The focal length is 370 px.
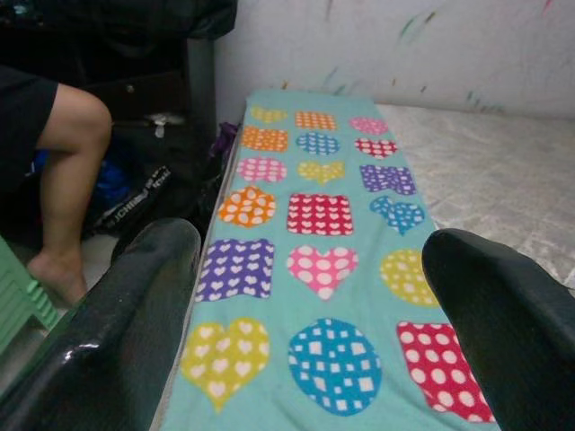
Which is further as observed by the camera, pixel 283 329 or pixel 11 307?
pixel 11 307

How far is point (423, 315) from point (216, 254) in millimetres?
358

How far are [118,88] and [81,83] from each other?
0.11m

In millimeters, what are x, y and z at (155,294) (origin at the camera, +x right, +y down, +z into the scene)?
(-26, 15, 70)

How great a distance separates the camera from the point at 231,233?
69.1 cm

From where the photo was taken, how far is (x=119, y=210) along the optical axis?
48.09 inches

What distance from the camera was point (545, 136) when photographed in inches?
51.14

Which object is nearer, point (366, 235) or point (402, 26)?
point (366, 235)

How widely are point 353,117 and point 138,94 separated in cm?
68.3

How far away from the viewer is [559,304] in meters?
0.06

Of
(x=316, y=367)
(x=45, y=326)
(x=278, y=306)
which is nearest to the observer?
(x=316, y=367)

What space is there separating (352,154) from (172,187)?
1.873ft

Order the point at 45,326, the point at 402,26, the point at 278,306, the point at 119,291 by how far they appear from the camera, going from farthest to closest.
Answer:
the point at 402,26 > the point at 45,326 > the point at 278,306 > the point at 119,291

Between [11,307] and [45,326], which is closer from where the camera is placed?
[11,307]

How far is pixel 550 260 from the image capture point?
2.363 ft

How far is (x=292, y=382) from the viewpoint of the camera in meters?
0.46

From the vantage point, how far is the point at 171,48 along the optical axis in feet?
3.19

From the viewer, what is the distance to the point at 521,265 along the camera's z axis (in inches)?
2.88

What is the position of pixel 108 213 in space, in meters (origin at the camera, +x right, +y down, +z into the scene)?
(-0.625, -0.003, 1.247)

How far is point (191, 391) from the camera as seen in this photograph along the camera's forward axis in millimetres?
437

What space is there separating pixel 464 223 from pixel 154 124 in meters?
0.90

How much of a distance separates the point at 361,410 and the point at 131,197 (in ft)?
3.43

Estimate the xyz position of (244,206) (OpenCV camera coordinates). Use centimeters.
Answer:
(-9.4, -1.5, 75.7)
